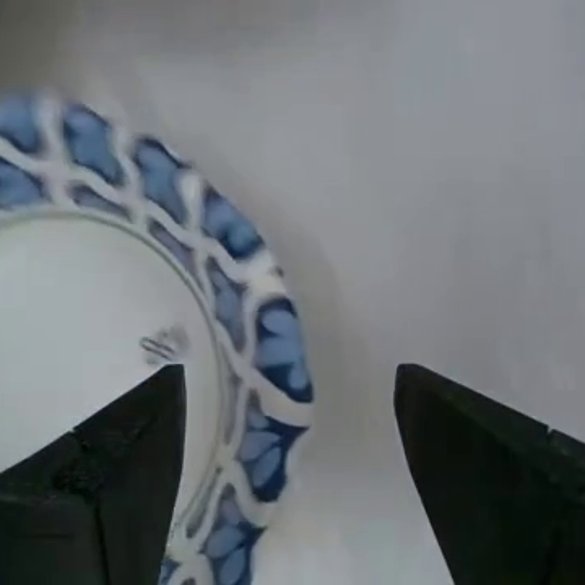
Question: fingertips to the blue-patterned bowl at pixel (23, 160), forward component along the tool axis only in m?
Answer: 0.085 m.

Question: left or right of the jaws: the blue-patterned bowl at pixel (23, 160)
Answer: Left.

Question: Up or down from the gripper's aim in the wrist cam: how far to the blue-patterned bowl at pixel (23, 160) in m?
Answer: Up by 0.039 m.

